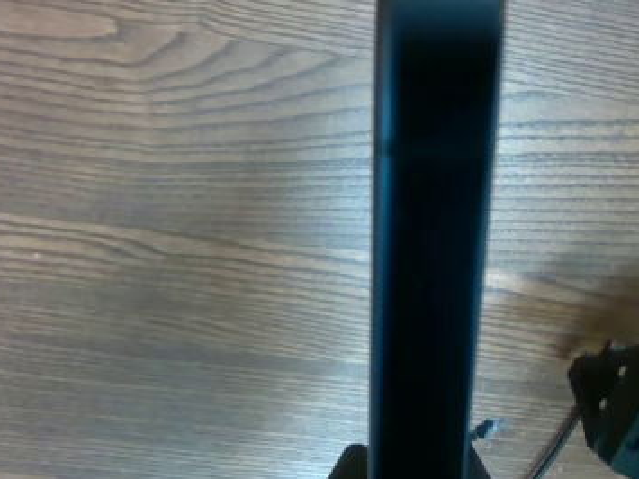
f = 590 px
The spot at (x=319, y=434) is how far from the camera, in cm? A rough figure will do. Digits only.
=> 38
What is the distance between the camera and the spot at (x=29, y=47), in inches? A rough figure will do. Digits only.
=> 15
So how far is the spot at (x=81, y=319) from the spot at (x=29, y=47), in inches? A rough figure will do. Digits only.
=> 6
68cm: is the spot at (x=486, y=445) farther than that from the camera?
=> No.
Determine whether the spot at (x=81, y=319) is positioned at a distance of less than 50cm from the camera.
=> Yes.
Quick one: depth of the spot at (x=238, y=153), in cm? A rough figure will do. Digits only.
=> 37
